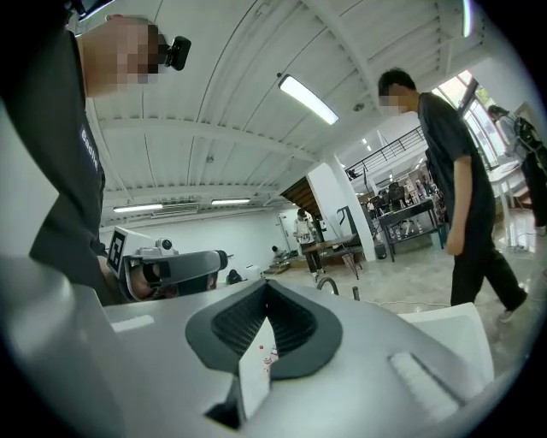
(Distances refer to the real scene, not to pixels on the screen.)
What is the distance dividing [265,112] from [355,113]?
1.91 m

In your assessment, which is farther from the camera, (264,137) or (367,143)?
(367,143)

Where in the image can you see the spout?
[325, 283]

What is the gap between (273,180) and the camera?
13.098 ft

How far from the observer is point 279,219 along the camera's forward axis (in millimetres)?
5691

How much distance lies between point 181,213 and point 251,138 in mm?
3070

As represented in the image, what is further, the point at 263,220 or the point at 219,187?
the point at 263,220

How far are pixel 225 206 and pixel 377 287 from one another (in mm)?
4865

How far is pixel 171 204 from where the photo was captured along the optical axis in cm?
303.2

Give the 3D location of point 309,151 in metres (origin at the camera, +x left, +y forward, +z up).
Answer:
(-1.000, 3.032, 1.619)

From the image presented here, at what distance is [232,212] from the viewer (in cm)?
461.6

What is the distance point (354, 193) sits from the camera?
8.510 feet

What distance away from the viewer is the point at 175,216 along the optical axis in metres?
3.46

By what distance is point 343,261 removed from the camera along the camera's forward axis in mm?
2877

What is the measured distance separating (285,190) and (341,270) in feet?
10.45

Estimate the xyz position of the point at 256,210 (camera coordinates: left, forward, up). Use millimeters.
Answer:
(564, 5114, 196)

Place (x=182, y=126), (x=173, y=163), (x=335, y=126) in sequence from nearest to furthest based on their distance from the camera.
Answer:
(x=182, y=126) < (x=173, y=163) < (x=335, y=126)

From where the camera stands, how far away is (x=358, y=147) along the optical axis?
6.42 meters
